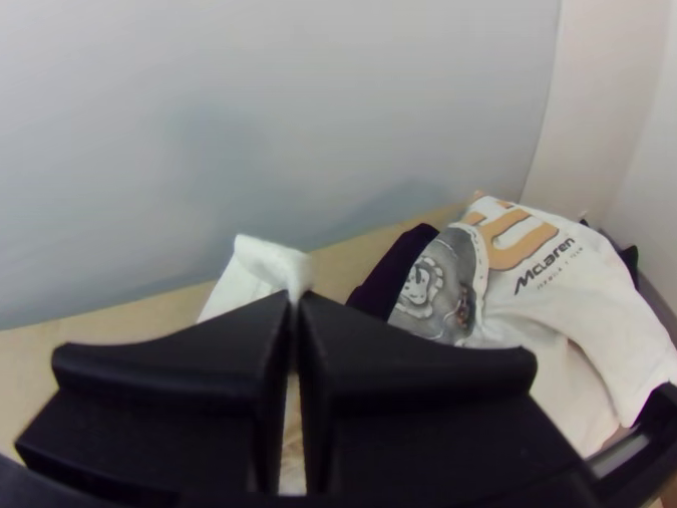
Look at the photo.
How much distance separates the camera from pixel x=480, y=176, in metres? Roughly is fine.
0.58 metres
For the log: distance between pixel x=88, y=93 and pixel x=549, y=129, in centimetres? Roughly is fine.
77 centimetres
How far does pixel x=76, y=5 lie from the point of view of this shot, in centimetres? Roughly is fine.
17 centimetres
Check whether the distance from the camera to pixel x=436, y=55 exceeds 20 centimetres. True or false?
True
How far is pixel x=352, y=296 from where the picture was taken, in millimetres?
334 millimetres
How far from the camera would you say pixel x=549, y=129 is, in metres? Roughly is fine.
0.59 metres
